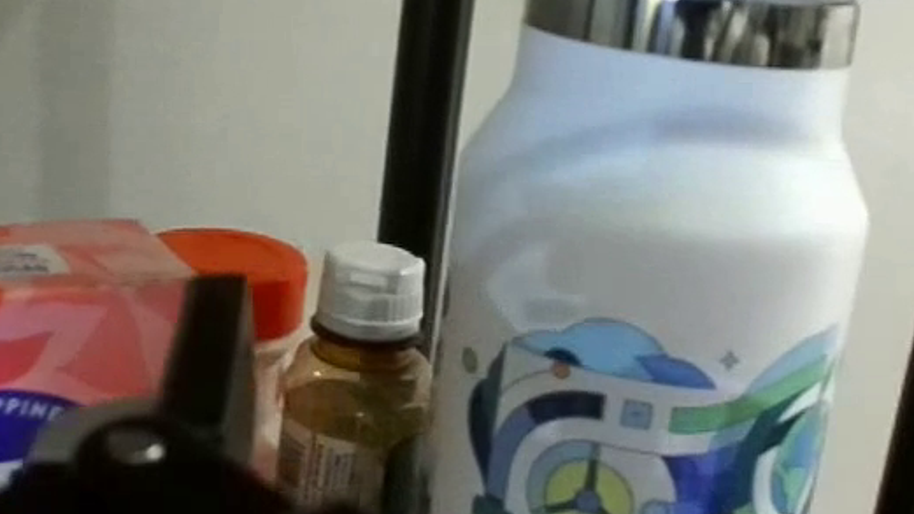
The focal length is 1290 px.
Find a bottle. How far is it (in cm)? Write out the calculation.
Pixel: (660, 211)
Endpoints: (454, 200), (856, 283)
Size in pixels = sqrt((856 - 454)^2 + (283 - 200)^2) = 410 px
Real size: about 7.3 cm
Distance = focal length * real size / size in pixels = 1290 * 7.3 / 410 = 23.0 cm
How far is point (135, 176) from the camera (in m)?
0.614
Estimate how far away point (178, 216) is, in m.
0.635
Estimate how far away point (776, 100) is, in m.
0.219
